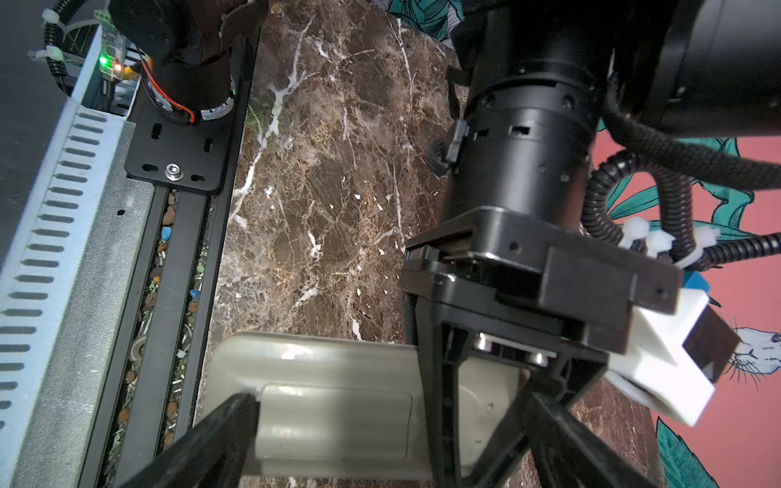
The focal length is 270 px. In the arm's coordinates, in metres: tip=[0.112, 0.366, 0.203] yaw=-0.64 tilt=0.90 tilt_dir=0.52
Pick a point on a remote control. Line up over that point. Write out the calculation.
Remote control: pixel (316, 367)
Where the gripper would land: (372, 405)
Error right in the image ≈ -0.020 m
Error up in the image ≈ 0.012 m
Image right, in the arm's axes = (cos(yaw), sin(yaw)) = (cos(-0.64), sin(-0.64)) = (0.802, -0.597)
Image up, in the arm's axes = (-sin(yaw), cos(yaw)) = (0.597, 0.802)
Move = error right × image right + error up × image up = -0.020 × (0.802, -0.597) + 0.012 × (0.597, 0.802) = (-0.009, 0.022) m
Goal = tip + move = (0.112, 0.366) + (-0.009, 0.022) = (0.103, 0.388) m
Distance to move = √((-0.009)² + 0.022²) = 0.024 m
Already lined up (within 0.02 m)? 0.024 ≥ 0.02, so no
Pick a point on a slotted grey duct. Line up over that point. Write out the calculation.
Slotted grey duct: pixel (63, 253)
Where the gripper would land: (372, 405)
Error right in the image ≈ -0.176 m
Error up in the image ≈ 0.086 m
Image right, in the arm's axes = (cos(yaw), sin(yaw)) = (cos(-0.64), sin(-0.64)) = (0.802, -0.597)
Image up, in the arm's axes = (-sin(yaw), cos(yaw)) = (0.597, 0.802)
Move = error right × image right + error up × image up = -0.176 × (0.802, -0.597) + 0.086 × (0.597, 0.802) = (-0.090, 0.174) m
Goal = tip + move = (0.112, 0.366) + (-0.090, 0.174) = (0.022, 0.540) m
Distance to move = √((-0.090)² + 0.174²) = 0.196 m
Already lined up (within 0.02 m)? 0.196 ≥ 0.02, so no
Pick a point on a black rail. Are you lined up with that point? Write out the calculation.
Black rail: pixel (169, 296)
Where the gripper would land: (372, 405)
Error right in the image ≈ -0.107 m
Error up in the image ≈ 0.061 m
Image right, in the arm's axes = (cos(yaw), sin(yaw)) = (cos(-0.64), sin(-0.64)) = (0.802, -0.597)
Image up, in the arm's axes = (-sin(yaw), cos(yaw)) = (0.597, 0.802)
Move = error right × image right + error up × image up = -0.107 × (0.802, -0.597) + 0.061 × (0.597, 0.802) = (-0.049, 0.113) m
Goal = tip + move = (0.112, 0.366) + (-0.049, 0.113) = (0.063, 0.479) m
Distance to move = √((-0.049)² + 0.113²) = 0.123 m
Lined up (within 0.02 m)? 0.123 ≥ 0.02, so no
